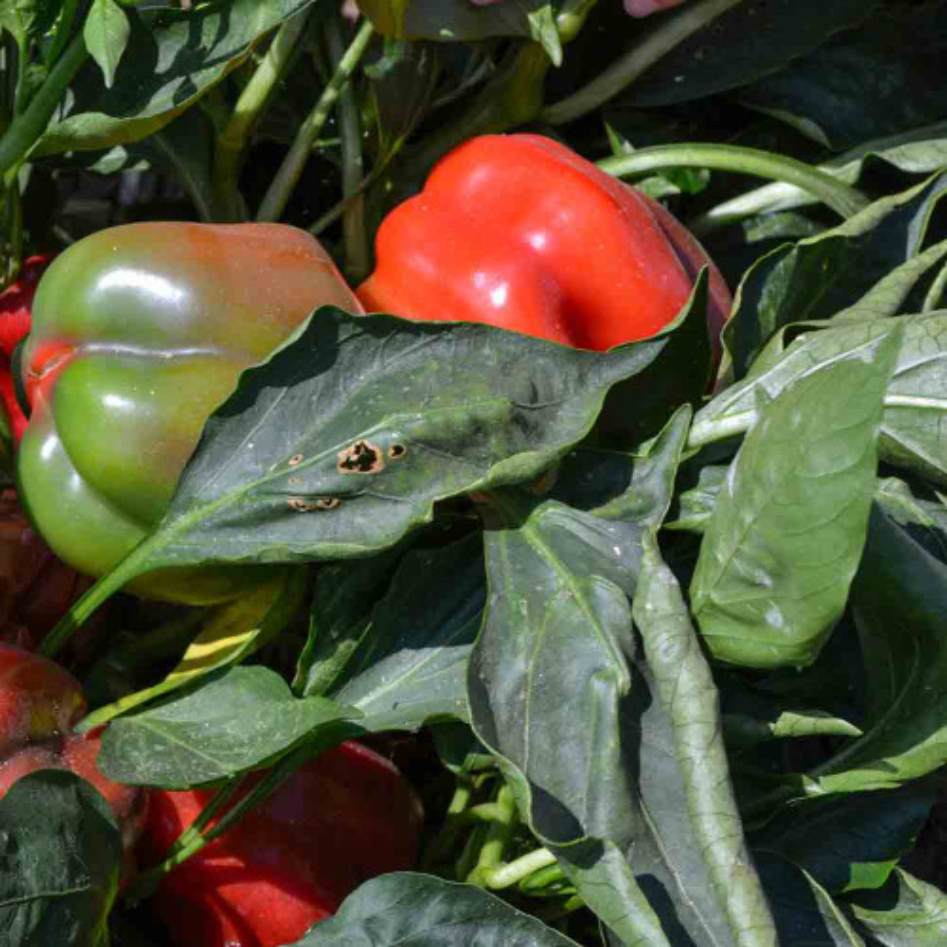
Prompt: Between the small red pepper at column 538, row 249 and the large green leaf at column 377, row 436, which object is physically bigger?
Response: the large green leaf

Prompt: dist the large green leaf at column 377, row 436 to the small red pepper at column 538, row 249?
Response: around 0.084 m

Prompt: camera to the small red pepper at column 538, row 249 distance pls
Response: around 0.544 m

